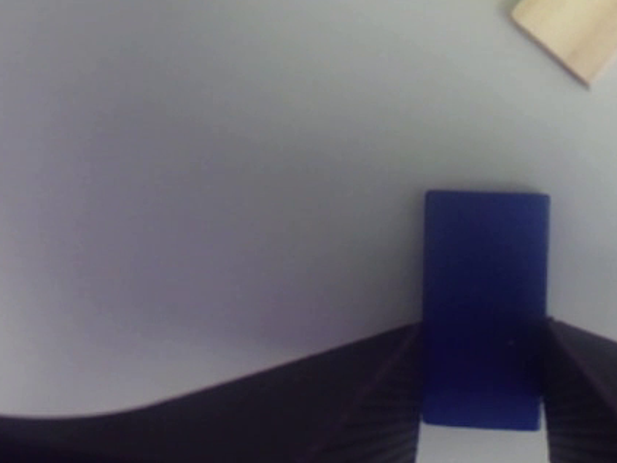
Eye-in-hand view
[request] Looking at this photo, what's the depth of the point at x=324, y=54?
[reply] 0.120 metres.
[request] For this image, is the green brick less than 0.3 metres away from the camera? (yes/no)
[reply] No green brick in view, so I can't say.
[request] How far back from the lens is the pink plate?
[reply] I can't find the pink plate in this picture.
